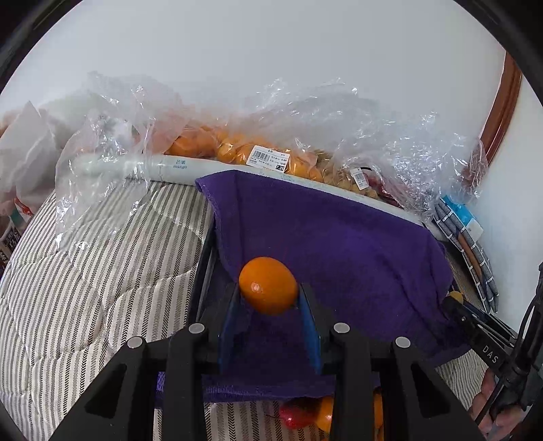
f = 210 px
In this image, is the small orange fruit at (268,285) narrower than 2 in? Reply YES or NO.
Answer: YES.
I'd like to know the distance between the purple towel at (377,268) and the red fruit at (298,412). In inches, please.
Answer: The distance separating the purple towel at (377,268) and the red fruit at (298,412) is roughly 7.2 in.
